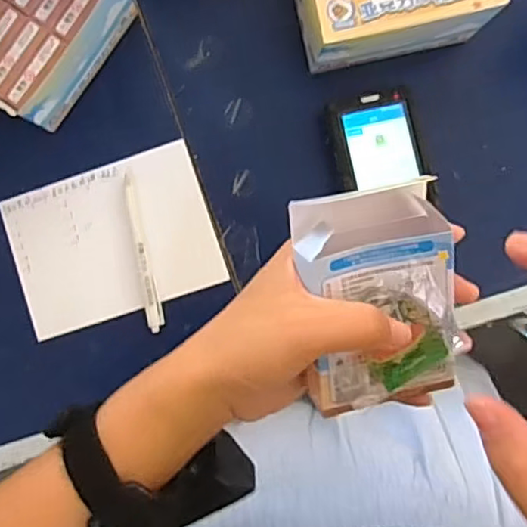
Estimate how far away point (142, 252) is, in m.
0.509
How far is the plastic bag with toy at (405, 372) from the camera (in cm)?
26.0
